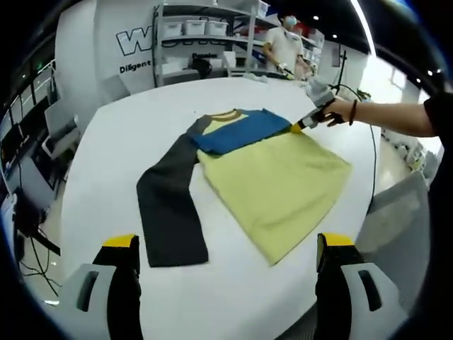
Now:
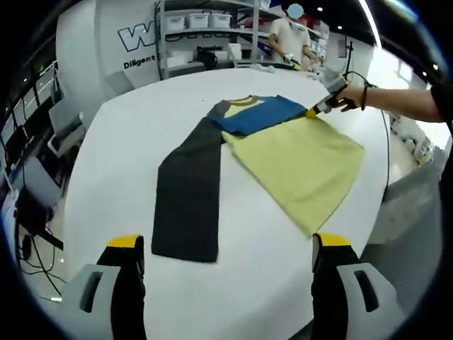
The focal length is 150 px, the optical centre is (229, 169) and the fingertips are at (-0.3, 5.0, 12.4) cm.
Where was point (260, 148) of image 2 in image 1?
[234, 168]
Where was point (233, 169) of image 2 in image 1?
[204, 191]
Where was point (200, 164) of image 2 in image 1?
[173, 184]
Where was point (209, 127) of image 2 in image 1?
[185, 145]
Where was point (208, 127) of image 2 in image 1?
[185, 145]
